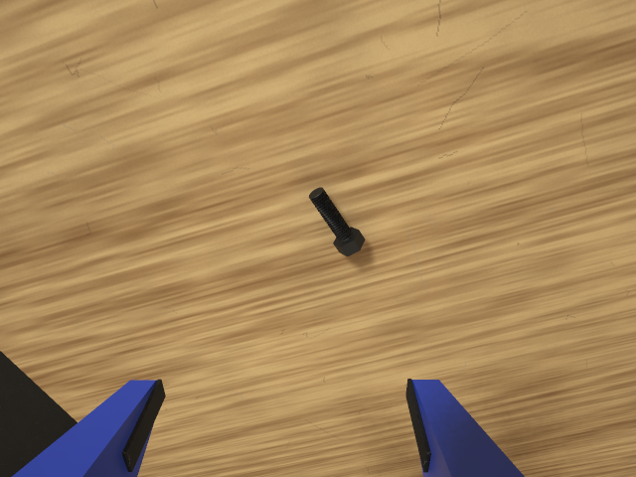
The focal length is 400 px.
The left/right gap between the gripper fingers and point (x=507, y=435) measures 14.8 centimetres to the right.
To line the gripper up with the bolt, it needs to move 1.5 centimetres to the right.
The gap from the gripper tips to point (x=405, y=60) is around 12.9 centimetres.
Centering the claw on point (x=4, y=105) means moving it 11.9 centimetres to the left and 5.3 centimetres up.
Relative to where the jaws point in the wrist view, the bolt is 0.4 centimetres up.
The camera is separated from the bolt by 18.4 centimetres.
